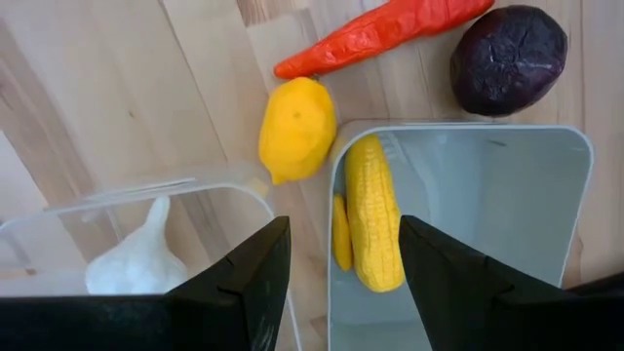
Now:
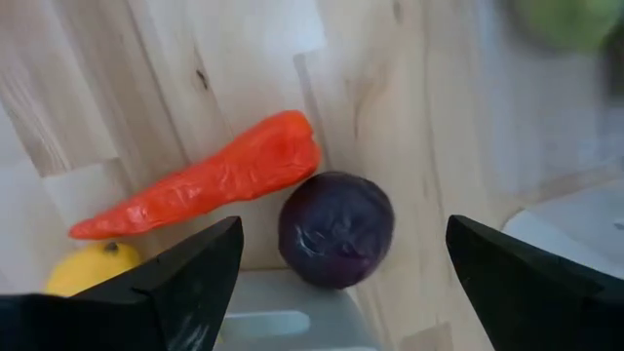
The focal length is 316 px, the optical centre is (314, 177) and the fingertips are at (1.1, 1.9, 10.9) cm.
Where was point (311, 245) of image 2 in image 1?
[500, 58]
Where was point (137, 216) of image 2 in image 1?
[354, 42]
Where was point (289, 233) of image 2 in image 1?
[476, 53]
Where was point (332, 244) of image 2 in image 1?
[523, 52]
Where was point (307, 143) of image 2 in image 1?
out of view
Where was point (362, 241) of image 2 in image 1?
[551, 46]
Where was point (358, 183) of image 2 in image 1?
[536, 8]
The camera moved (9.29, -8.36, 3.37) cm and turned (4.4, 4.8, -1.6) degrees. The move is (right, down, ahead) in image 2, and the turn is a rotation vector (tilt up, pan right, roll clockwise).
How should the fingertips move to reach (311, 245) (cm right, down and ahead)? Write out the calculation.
Same point in image 1: (500, 58)
Lens distortion: small
Corrected for the turn = (500, 58) rotated by (-4.4, -4.8, 1.6) degrees = (465, 94)
Shift in x = 465 − 311 = 154 px
Pixels from centre = 465 − 314 = 151 px
Depth = (focal length × move right − pixels from centre × move ahead) ÷ shift = (316 × 9.29 − 151 × 3.37) ÷ 154 = (2935.64 − 508.87) ÷ 154 = 2426.77 ÷ 154 = 15.8 cm
Right of the camera = (x − centre x) × depth ÷ focal length = (311 − 314) × 15.8 ÷ 316 = -0.2 cm
Down from the camera = (y − centre y) × depth ÷ focal length = (245 − 177) × 15.8 ÷ 316 = 3.4 cm
From the fingertips = (right, down, depth) − fingertips = (-0.2, 3.4, 15.8) − (1.1, 1.9, 10.9) = (-1.3, 1.5, 4.9) cm
Between the fingers? no
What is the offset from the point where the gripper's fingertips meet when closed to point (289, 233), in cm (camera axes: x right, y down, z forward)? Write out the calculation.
Same point in image 1: (476, 53)
Lens distortion: small
Corrected for the turn = (476, 53) rotated by (-4.4, -4.8, 1.6) degrees = (443, 88)
Shift in x = 443 − 289 = 154 px
Pixels from centre = 443 − 314 = 129 px
Depth = (focal length × move right − pixels from centre × move ahead) ÷ shift = (316 × 9.29 − 129 × 3.37) ÷ 154 = (2935.64 − 434.73) ÷ 154 = 2500.91 ÷ 154 = 16.2 cm
Right of the camera = (x − centre x) × depth ÷ focal length = (289 − 314) × 16.2 ÷ 316 = -1.3 cm
Down from the camera = (y − centre y) × depth ÷ focal length = (233 − 177) × 16.2 ÷ 316 = 2.9 cm
From the fingertips = (right, down, depth) − fingertips = (-1.3, 2.9, 16.2) − (1.1, 1.9, 10.9) = (-2.4, 1.0, 5.3) cm
Between the fingers? no
